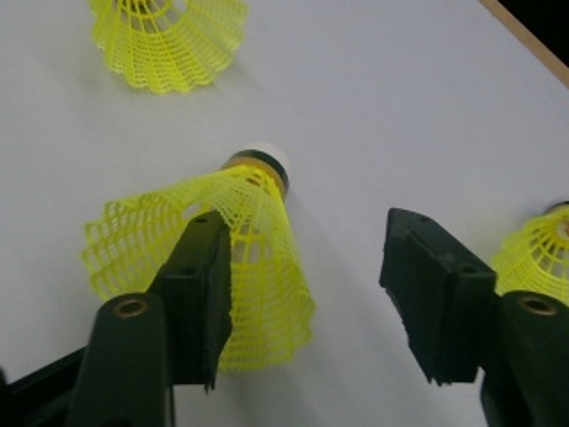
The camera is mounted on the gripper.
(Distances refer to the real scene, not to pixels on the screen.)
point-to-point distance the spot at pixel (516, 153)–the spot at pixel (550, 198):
34 mm
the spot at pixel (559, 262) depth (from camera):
199 mm
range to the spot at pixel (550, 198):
242 mm
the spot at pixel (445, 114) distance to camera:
247 mm
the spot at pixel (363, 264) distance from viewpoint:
168 mm
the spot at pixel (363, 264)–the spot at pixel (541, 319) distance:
104 mm
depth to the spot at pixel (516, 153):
253 mm
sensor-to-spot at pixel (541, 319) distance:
64 mm
